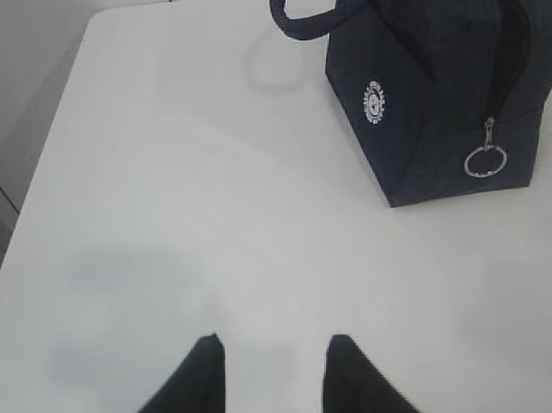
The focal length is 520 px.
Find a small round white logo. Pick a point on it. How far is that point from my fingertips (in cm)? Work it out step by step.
Where the fingertips would meet: at (274, 389), depth ≈ 12.0 cm
Small round white logo: at (375, 103), depth ≈ 43.0 cm
Ahead = object depth - fingertip depth = 43.0 - 12.0 = 31.0 cm
Right of the fingertips ≈ 8.9 cm
Down from the fingertips ≈ -14.3 cm
Straight-line distance = √(ahead² + right² + down²) = √(31.0² + 8.9² + (-14.3)²) = 35.3 cm
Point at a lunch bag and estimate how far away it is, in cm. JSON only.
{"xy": [434, 124], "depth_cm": 36.6}
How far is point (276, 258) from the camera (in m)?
0.430
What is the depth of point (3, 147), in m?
0.859
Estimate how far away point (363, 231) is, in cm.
43.6
